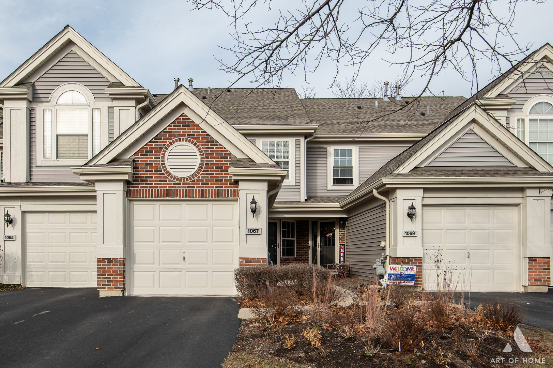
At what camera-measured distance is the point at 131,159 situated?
10367 millimetres

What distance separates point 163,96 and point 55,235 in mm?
8524

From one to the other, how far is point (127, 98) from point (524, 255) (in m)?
12.2

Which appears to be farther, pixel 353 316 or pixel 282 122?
pixel 282 122

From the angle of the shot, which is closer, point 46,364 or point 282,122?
point 46,364

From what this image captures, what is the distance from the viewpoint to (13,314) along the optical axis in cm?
833

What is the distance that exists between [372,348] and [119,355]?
3.40 meters

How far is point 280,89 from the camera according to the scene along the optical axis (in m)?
20.0

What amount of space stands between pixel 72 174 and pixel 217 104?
22.8ft

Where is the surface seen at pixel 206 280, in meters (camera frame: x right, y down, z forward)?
(-1.70, 2.37, 10.40)

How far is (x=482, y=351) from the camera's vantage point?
546 centimetres

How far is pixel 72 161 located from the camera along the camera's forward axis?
13.1 metres

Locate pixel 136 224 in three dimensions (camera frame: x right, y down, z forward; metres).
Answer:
(-3.43, 1.00, 10.41)

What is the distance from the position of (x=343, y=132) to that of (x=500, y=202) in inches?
260

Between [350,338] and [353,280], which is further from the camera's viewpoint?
[353,280]

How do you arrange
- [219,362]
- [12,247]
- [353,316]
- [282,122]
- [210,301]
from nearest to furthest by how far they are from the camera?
[219,362]
[353,316]
[210,301]
[12,247]
[282,122]

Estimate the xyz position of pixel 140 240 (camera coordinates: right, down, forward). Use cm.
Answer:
(-332, 139, 1038)

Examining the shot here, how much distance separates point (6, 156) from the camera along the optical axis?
42.7 ft

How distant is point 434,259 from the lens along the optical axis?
11.3 metres

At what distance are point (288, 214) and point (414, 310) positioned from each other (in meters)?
9.62

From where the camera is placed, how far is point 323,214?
15656 millimetres

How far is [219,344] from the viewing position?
6207 millimetres

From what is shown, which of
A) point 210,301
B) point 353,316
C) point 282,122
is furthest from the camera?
point 282,122
